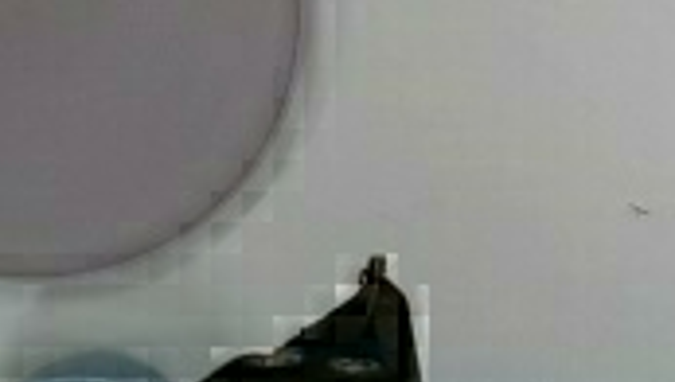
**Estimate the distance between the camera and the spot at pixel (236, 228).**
51.9cm

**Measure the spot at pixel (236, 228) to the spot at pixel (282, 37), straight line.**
8.5cm

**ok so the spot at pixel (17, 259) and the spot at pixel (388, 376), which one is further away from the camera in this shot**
The spot at pixel (17, 259)

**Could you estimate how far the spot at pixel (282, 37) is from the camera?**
50.4cm

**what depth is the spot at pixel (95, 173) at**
50.8cm

